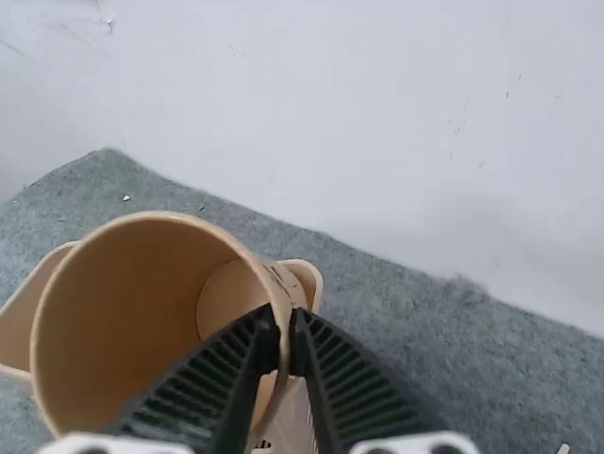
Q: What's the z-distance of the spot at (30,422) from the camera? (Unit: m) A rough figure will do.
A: 0.35 meters
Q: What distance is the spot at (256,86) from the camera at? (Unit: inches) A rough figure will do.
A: 15 inches
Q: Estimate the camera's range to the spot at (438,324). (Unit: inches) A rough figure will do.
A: 14 inches
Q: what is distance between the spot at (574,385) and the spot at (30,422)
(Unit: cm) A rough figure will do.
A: 42 centimeters
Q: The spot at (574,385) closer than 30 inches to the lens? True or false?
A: true
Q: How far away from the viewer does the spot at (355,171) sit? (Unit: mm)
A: 388 millimeters
